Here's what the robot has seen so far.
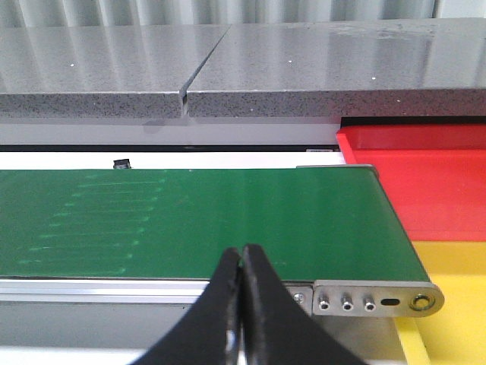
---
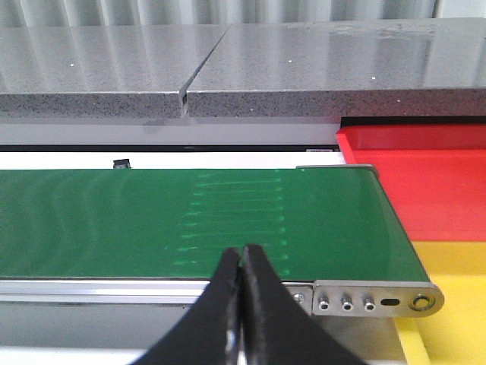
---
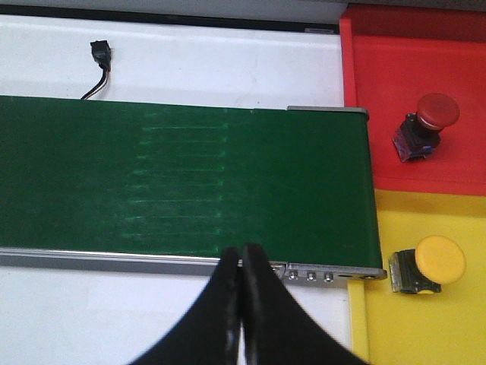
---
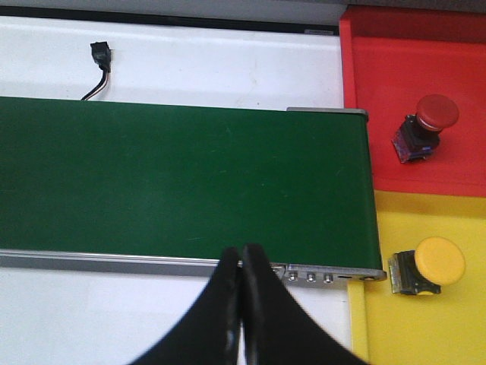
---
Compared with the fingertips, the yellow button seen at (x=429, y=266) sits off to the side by 0.142 meters right.
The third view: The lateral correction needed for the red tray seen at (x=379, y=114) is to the right.
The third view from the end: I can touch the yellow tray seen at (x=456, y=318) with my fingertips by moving 0.163 meters right, 0.137 meters down and 0.137 meters forward.
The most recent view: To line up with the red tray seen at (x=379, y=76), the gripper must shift right.
